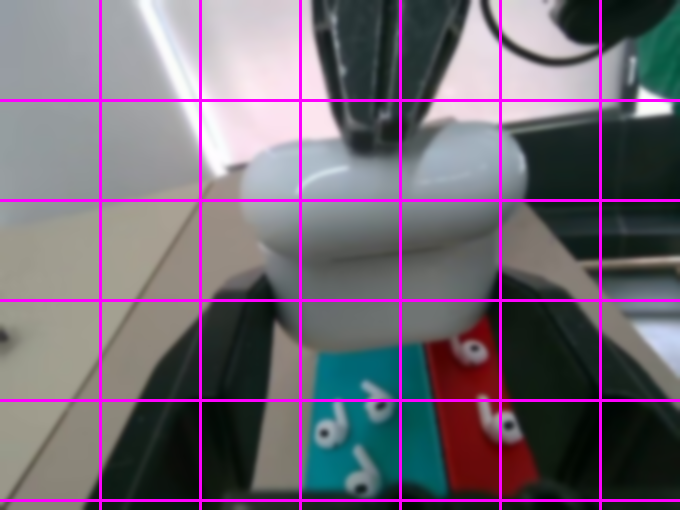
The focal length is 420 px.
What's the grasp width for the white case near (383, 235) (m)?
0.047 m.
